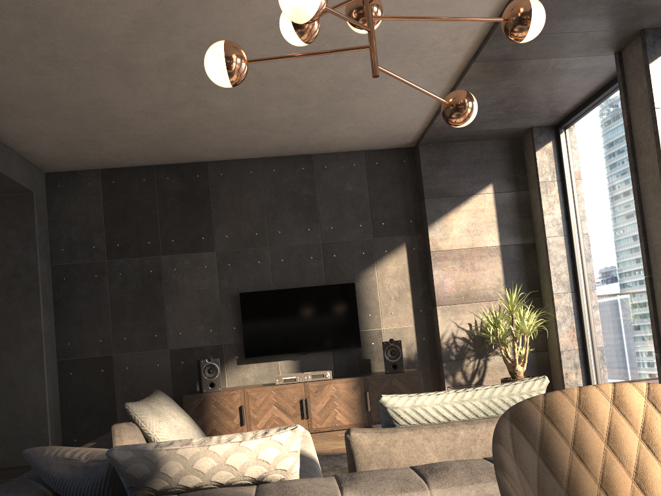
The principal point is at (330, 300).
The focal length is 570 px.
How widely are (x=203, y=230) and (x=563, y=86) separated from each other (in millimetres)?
3858

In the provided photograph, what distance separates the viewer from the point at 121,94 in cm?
454

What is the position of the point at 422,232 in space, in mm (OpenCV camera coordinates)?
(1043, -772, 6461)

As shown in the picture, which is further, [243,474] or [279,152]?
[279,152]

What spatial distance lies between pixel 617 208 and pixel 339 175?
2.86 m

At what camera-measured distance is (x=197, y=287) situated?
6.22m

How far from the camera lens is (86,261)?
6148mm

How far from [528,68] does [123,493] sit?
4.49m

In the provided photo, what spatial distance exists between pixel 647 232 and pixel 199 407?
13.9 feet

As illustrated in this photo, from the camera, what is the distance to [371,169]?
647 cm

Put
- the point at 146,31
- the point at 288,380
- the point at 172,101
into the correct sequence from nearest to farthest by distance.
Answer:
1. the point at 146,31
2. the point at 172,101
3. the point at 288,380

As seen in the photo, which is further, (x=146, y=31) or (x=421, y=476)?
(x=146, y=31)

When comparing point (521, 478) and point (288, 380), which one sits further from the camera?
point (288, 380)

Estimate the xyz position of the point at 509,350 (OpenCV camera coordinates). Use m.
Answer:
(1.85, 0.52, 5.88)

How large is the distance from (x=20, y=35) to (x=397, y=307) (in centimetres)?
426

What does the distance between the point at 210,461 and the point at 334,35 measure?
3.37m

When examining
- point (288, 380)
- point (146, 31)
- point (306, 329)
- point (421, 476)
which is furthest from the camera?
point (306, 329)

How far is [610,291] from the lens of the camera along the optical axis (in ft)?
17.9

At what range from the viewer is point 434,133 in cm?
601

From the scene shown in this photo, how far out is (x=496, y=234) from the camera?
249 inches

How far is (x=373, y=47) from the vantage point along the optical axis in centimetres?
244

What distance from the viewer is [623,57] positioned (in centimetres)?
451

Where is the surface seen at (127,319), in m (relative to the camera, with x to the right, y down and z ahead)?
(-2.18, 0.21, 6.14)
